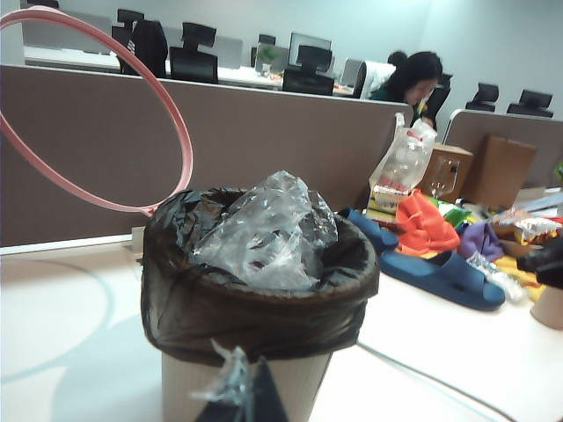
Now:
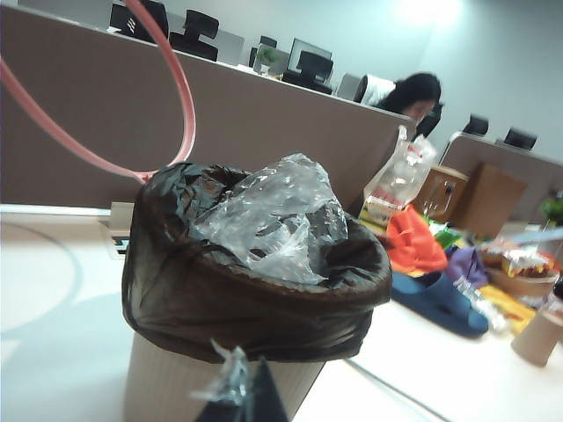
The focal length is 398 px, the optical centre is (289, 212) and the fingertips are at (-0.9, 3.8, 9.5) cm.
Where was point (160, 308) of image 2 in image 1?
[174, 326]
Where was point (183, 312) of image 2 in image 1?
[193, 328]
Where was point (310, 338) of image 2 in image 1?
[307, 336]
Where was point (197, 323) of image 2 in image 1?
[206, 336]
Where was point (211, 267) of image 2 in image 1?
[210, 287]
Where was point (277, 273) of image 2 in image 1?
[276, 281]
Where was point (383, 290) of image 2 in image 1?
[367, 286]
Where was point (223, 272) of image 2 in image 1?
[221, 291]
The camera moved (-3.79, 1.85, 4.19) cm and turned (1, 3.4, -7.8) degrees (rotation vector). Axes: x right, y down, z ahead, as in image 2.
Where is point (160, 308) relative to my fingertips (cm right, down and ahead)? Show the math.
Match in image 1: (174, 326)
Lens distortion: small
With the camera's turn undone = (174, 326) rotated by (-1, -3.4, 7.8) degrees = (132, 317)
Disparity in x = 132 - 160 = -28 px
Pixels from centre = 132 - 289 = -157 px
Depth = (focal length · move right - pixels from centre · move ahead) / disparity = (398 · (-3.79) - (-157) · 4.19) / (-28) = (-1508.42 - (-657.83)) / (-28) = -850.59 / (-28) = 30.4 cm
Right of the camera = (x - centre x) · depth / focal length = (160 - 289) · 30.4 / 398 = -9.9 cm
Down from the camera = (y - centre y) · depth / focal length = (308 - 212) · 30.4 / 398 = 7.3 cm
From the fingertips = (right, down, depth) - fingertips = (-9.9, 7.3, 30.4) - (-0.9, 3.8, 9.5) = (-9.0, 3.5, 20.9) cm
Between the fingers? no
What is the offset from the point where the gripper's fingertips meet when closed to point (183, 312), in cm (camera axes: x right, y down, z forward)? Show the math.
Match in image 1: (193, 328)
Lens distortion: small
With the camera's turn undone = (193, 328) rotated by (-1, -3.4, 7.8) degrees = (151, 322)
Disparity in x = 151 - 183 = -32 px
Pixels from centre = 151 - 289 = -138 px
Depth = (focal length · move right - pixels from centre · move ahead) / disparity = (398 · (-3.79) - (-138) · 4.19) / (-32) = (-1508.42 - (-578.22)) / (-32) = -930.2 / (-32) = 29.1 cm
Right of the camera = (x - centre x) · depth / focal length = (183 - 289) · 29.1 / 398 = -7.8 cm
Down from the camera = (y - centre y) · depth / focal length = (312 - 212) · 29.1 / 398 = 7.3 cm
From the fingertips = (right, down, depth) - fingertips = (-7.8, 7.3, 29.1) - (-0.9, 3.8, 9.5) = (-6.9, 3.5, 19.6) cm
Between the fingers? no
